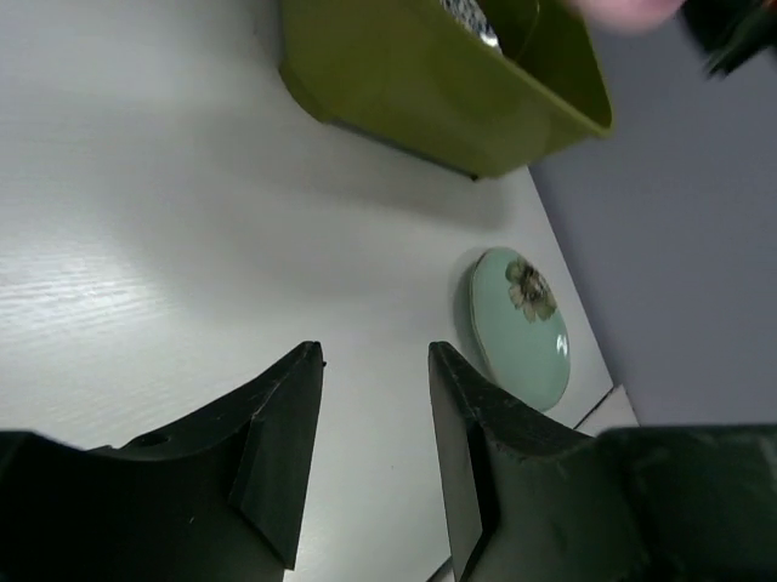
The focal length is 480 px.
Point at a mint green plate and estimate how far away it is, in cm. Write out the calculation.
Pixel: (519, 326)
Edge pixels: (488, 252), (550, 408)
Span in the image = sqrt((550 - 488)^2 + (408 - 252)^2) = 168 px
True span: about 19.7 cm
Depth = focal length * true span / span in the image = 480 * 19.7 / 168 = 56.3 cm
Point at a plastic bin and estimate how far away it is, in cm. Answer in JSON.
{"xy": [392, 69], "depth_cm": 38.8}
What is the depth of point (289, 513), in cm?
10.4
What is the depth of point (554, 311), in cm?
63.1
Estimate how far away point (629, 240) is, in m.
0.698
